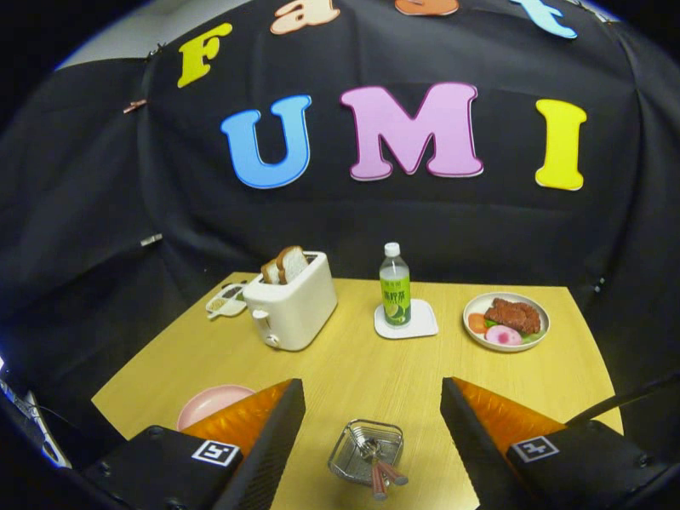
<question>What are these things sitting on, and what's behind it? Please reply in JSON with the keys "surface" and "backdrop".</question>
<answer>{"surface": "light wood-coloured tabletop", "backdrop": "black fabric"}</answer>
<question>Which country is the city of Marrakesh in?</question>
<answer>Marrakesh is in Morocco.</answer>
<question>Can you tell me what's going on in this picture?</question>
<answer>A table is laid out with a toaster holding bread, a bottled drink, a bowl of food, a pink plate and a small metal basket with utensils. Big colourful letters hang on the dark cloth behind it. The two jaws of a gripper reach in from the bottom of the view.</answer>
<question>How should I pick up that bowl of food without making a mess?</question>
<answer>Hold it by the rim or support it from below, and keep it level so the food doesn't slide out.</answer>
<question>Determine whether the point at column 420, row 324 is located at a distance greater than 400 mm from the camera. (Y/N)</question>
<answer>Y</answer>
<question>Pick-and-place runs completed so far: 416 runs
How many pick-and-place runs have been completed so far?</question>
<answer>416 runs</answer>
